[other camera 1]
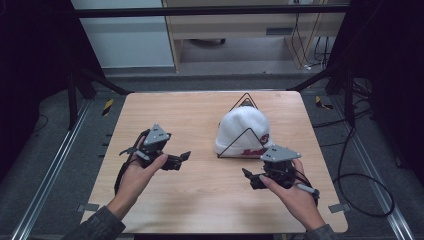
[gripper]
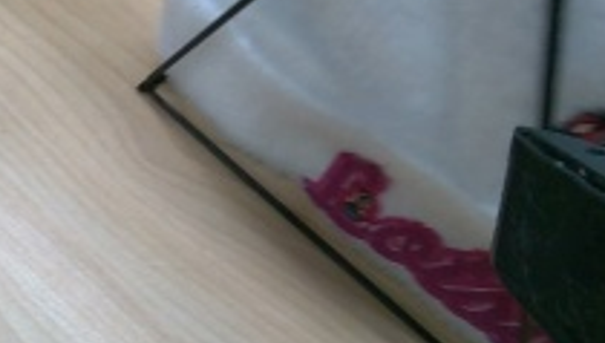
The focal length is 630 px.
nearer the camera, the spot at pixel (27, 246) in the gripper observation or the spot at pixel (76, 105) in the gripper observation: The spot at pixel (27, 246) in the gripper observation.
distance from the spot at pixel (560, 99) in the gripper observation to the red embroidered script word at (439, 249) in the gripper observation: 7 cm.
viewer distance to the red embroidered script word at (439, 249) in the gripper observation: 23 cm.
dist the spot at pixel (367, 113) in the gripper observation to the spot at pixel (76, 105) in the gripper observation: 13 cm.
